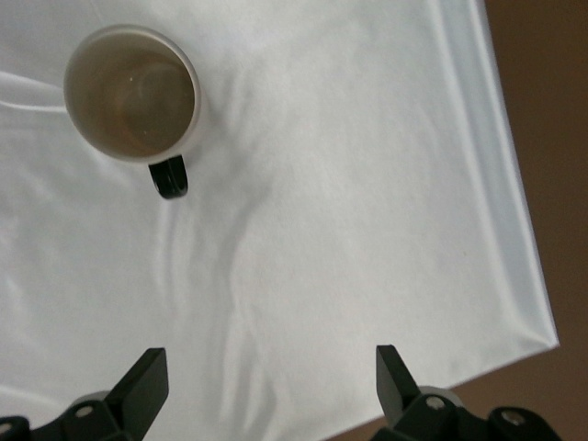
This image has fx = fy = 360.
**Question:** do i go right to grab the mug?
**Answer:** no

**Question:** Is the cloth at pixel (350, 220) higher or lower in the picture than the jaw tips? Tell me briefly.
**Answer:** The cloth at pixel (350, 220) is higher in the picture.

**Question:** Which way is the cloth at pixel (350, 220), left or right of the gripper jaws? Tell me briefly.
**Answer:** Right, I think.

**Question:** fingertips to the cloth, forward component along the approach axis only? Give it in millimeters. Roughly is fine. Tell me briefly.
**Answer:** Close to 217 mm.

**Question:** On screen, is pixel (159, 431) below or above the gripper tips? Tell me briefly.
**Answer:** In the image, pixel (159, 431) is below the gripper tips.

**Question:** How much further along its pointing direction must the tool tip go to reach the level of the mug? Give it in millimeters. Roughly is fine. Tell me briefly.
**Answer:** Around 184 mm forward.

